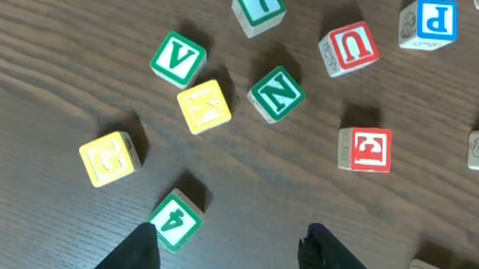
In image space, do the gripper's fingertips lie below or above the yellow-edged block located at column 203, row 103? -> In the image, the gripper's fingertips are below the yellow-edged block located at column 203, row 103.
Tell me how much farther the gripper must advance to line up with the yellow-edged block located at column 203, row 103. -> 18.2 cm forward.
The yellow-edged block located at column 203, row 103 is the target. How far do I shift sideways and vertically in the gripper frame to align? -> Shift 1.6 cm to the left and 5.1 cm down.
